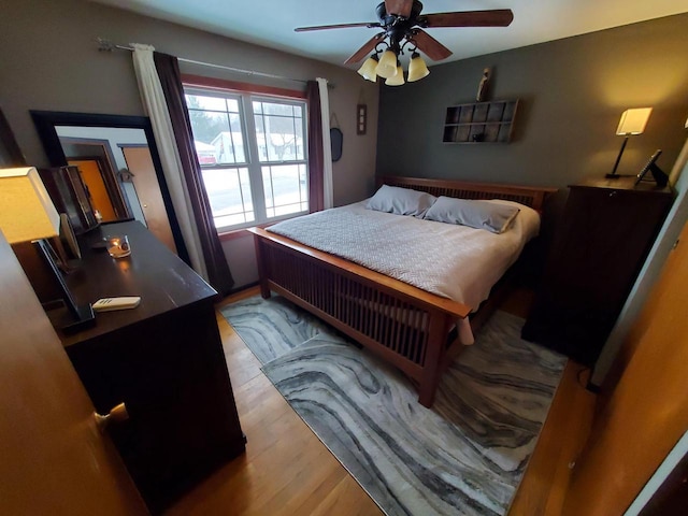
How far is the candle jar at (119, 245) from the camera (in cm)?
136.7
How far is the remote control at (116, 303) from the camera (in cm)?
94.6
